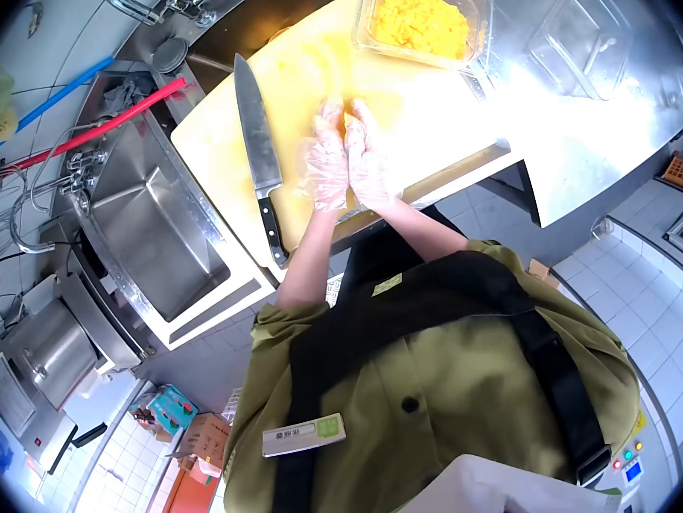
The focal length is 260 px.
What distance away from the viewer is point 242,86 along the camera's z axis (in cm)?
34.0

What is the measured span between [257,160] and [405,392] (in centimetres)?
37.9

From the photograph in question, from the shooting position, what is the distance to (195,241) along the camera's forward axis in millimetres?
821

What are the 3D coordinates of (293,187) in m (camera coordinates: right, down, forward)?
(-0.078, -0.111, 0.409)

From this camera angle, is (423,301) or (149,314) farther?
(149,314)

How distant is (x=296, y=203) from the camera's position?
41.9 centimetres

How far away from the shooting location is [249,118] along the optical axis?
0.361 m

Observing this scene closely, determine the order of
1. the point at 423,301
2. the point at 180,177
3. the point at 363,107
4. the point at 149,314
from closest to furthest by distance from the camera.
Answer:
1. the point at 423,301
2. the point at 363,107
3. the point at 180,177
4. the point at 149,314

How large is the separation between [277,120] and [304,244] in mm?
202

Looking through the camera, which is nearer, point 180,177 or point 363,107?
point 363,107

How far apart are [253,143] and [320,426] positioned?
39.2 cm

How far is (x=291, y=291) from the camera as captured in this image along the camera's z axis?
0.334m

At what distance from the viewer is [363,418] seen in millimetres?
168

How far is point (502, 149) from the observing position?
1.127 feet

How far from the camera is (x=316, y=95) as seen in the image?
0.342 meters

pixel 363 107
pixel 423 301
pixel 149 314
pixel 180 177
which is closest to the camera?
pixel 423 301

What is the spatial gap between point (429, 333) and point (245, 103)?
0.410m

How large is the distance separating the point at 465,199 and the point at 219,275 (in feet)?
3.652

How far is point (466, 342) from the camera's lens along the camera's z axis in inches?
7.06

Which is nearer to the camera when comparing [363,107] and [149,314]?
[363,107]

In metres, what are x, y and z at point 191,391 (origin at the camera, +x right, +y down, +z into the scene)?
(-1.501, 1.344, 2.063)

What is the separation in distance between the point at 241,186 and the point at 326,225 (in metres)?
0.166

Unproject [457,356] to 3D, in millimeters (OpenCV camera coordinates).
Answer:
(88, 76, 177)
